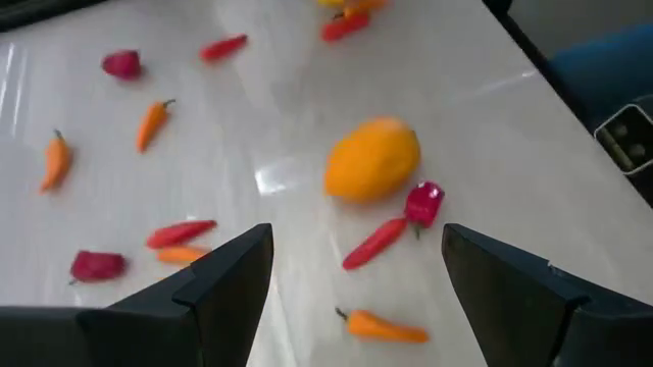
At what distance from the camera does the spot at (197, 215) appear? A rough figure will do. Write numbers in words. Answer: twenty-nine centimetres
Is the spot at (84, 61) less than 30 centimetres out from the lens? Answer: nope
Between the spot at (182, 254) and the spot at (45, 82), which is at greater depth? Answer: the spot at (45, 82)
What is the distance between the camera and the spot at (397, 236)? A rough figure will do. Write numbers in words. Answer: twenty-six centimetres
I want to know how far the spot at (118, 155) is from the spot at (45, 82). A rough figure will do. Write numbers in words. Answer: seventeen centimetres
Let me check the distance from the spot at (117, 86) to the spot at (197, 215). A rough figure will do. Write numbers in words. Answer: twenty-one centimetres
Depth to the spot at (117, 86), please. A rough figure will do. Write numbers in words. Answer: thirty-eight centimetres
